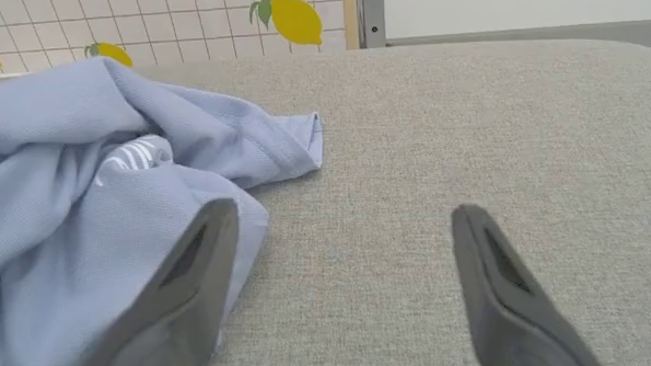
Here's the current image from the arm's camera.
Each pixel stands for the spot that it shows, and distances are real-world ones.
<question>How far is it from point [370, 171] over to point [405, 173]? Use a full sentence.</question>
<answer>Point [370, 171] and point [405, 173] are 0.8 inches apart.</answer>
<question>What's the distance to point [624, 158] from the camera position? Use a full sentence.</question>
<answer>The camera's distance to point [624, 158] comes out to 11.9 inches.</answer>
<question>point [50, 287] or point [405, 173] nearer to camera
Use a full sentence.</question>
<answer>Comparing point [50, 287] and point [405, 173], the smaller distance from the camera belongs to point [50, 287].</answer>
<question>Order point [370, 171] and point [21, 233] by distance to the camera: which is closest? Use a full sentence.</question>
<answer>Looking at point [370, 171] and point [21, 233], what sits nearer the lens is point [21, 233].</answer>
